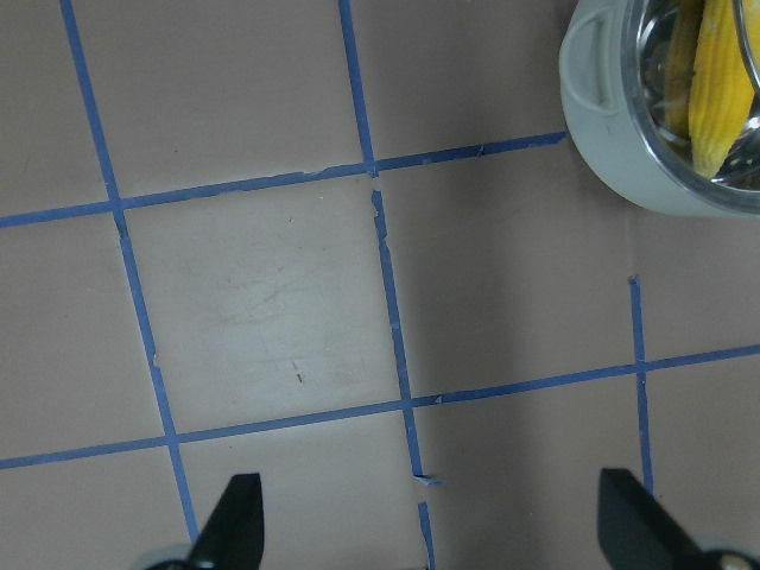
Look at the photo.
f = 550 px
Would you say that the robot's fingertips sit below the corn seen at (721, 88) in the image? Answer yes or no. yes
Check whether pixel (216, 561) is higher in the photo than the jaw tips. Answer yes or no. no
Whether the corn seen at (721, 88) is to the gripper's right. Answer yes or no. yes
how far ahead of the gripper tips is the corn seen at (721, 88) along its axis about 0.287 metres
